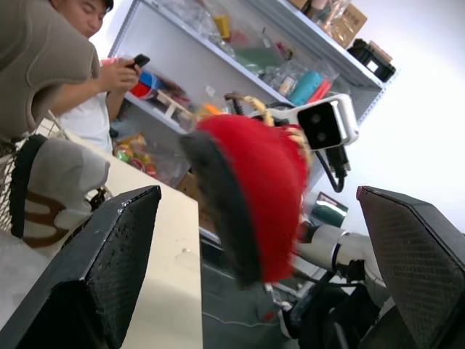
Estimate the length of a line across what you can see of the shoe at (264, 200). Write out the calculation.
True size ≈ 6.7 cm
Opposite edges: (230, 115), (290, 263)
Size in pixels = √((290 − 230)² + (263 − 115)²) = 160 px
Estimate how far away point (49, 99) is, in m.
0.239
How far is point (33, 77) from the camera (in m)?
0.186
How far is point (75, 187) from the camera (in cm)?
23.9
